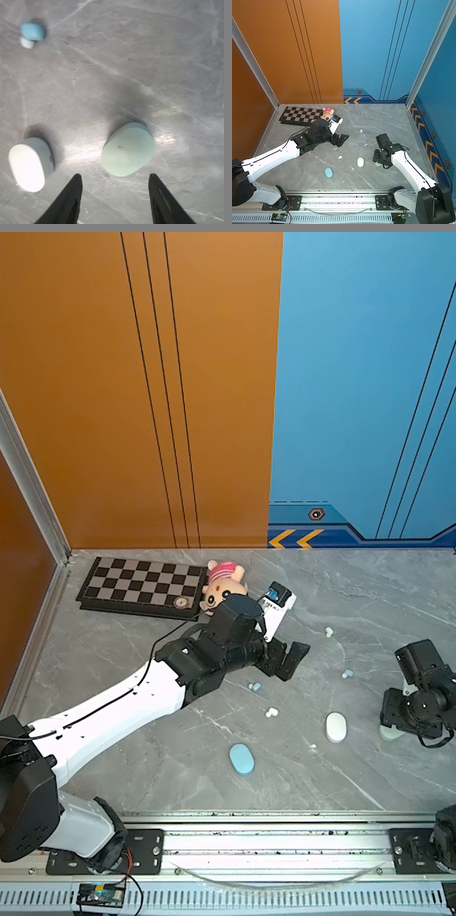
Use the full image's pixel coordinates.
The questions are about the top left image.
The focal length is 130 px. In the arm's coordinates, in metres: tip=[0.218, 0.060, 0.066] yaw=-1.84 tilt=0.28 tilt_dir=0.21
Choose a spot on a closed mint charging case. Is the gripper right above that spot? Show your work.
Closed mint charging case: at (128, 149)
Where the gripper would land: (118, 154)
Gap right in the image ≈ 0.010 m
Gap up in the image ≈ 0.007 m
Image right, in the arm's axes = (cos(yaw), sin(yaw)) = (cos(-1.84), sin(-1.84)) = (-0.266, -0.964)
Image up, in the arm's axes = (-sin(yaw), cos(yaw)) = (0.964, -0.266)
Move = gap right × image right + gap up × image up = 0.010 × (-0.266, -0.964) + 0.007 × (0.964, -0.266) = (0.004, -0.012) m
New position = tip + move = (0.218, 0.060) + (0.004, -0.012) = (0.222, 0.048) m
Distance to move = √(0.004² + (-0.012)²) = 0.013 m
Lined up (within 0.02 m)? 0.013 < 0.02, so yes
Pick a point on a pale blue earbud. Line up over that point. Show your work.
Pale blue earbud: at (33, 33)
Where the gripper would land: (118, 154)
Gap right in the image ≈ -0.088 m
Gap up in the image ≈ 0.112 m
Image right, in the arm's axes = (cos(yaw), sin(yaw)) = (cos(-1.84), sin(-1.84)) = (-0.266, -0.964)
Image up, in the arm's axes = (-sin(yaw), cos(yaw)) = (0.964, -0.266)
Move = gap right × image right + gap up × image up = -0.088 × (-0.266, -0.964) + 0.112 × (0.964, -0.266) = (0.131, 0.055) m
New position = tip + move = (0.218, 0.060) + (0.131, 0.055) = (0.349, 0.115) m
Distance to move = √(0.131² + 0.055²) = 0.142 m
Already lined up (within 0.02 m)? 0.142 ≥ 0.02, so no
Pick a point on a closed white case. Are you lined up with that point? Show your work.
Closed white case: at (30, 162)
Where the gripper would land: (118, 154)
Gap right in the image ≈ -0.101 m
Gap up in the image ≈ -0.018 m
Image right, in the arm's axes = (cos(yaw), sin(yaw)) = (cos(-1.84), sin(-1.84)) = (-0.266, -0.964)
Image up, in the arm's axes = (-sin(yaw), cos(yaw)) = (0.964, -0.266)
Move = gap right × image right + gap up × image up = -0.101 × (-0.266, -0.964) + (-0.018) × (0.964, -0.266) = (0.010, 0.102) m
New position = tip + move = (0.218, 0.060) + (0.010, 0.102) = (0.228, 0.162) m
Distance to move = √(0.010² + 0.102²) = 0.102 m
Lined up (within 0.02 m)? 0.102 ≥ 0.02, so no
